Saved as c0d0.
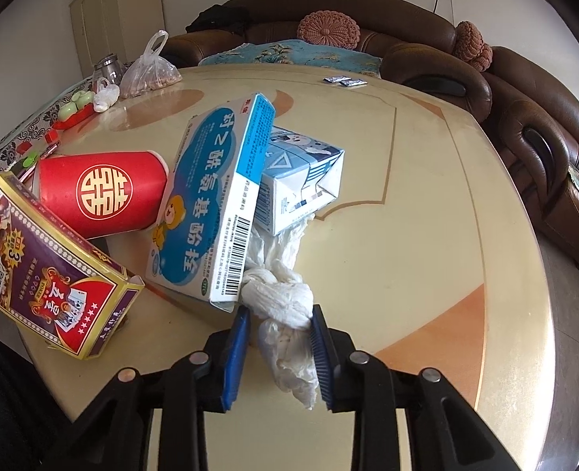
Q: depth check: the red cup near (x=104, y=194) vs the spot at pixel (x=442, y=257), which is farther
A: spot at pixel (x=442, y=257)
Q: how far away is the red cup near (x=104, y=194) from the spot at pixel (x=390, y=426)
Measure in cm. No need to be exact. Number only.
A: 16
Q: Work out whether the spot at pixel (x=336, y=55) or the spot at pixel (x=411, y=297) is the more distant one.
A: spot at pixel (x=336, y=55)
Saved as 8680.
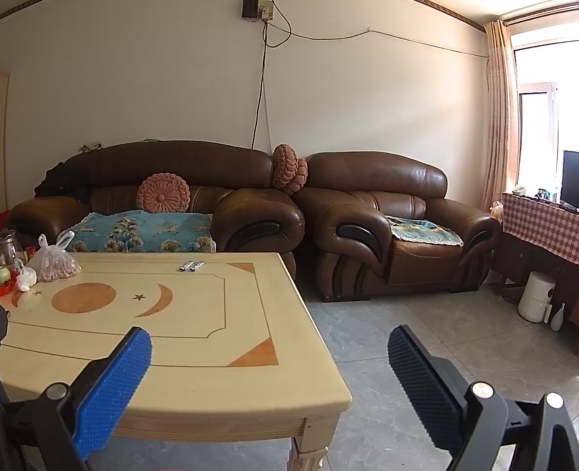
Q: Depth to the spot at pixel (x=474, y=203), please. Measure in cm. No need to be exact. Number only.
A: 275
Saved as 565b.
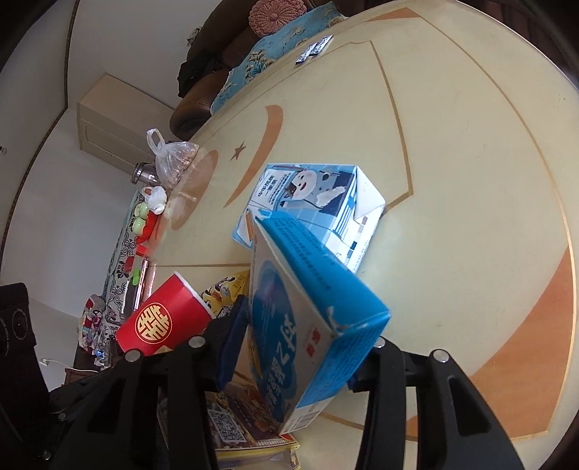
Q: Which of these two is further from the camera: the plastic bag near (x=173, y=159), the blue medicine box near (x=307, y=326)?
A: plastic bag
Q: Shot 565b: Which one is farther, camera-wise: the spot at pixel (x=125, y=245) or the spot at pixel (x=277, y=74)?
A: spot at pixel (x=125, y=245)
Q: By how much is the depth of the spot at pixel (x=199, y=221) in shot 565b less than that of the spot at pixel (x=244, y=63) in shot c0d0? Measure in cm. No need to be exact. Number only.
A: 26
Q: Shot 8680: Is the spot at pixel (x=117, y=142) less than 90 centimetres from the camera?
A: No.
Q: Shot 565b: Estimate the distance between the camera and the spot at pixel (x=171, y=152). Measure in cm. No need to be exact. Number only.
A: 54
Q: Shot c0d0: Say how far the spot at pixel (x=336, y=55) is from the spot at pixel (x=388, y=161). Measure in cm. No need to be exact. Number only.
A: 104
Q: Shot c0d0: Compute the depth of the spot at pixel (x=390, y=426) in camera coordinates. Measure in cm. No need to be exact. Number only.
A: 4
